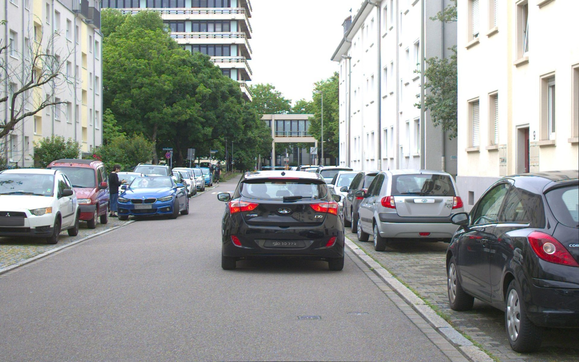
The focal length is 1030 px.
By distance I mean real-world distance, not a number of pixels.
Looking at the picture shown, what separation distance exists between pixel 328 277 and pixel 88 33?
6240cm

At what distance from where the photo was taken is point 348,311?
11.1m

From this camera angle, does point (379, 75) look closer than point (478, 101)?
No

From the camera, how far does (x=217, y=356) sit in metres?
8.32

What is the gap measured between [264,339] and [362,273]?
633 cm

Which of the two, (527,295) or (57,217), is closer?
(527,295)

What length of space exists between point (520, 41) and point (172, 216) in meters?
11.7

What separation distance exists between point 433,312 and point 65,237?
11.6 metres

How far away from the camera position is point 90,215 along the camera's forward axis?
85.1ft

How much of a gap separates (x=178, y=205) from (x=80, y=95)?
137ft

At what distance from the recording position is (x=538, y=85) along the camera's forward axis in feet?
78.9

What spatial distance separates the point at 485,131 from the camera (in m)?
30.6

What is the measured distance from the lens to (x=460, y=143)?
39.2 m

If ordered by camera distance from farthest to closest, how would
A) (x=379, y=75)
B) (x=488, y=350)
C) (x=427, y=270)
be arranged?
(x=379, y=75)
(x=427, y=270)
(x=488, y=350)

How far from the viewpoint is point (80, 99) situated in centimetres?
7100

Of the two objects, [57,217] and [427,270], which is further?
[57,217]

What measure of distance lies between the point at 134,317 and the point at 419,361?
351 cm

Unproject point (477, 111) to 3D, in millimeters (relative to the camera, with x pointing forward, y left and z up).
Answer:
(30995, -5702, 1955)

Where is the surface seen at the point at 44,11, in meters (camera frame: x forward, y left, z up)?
(59.96, 14.09, 9.58)

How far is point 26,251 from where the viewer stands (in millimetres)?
19460

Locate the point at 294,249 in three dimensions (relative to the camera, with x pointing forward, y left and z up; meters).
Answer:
(14.17, -0.09, -0.98)

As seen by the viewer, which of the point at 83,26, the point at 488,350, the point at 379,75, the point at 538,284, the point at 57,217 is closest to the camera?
the point at 538,284

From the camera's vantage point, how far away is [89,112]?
7439 cm
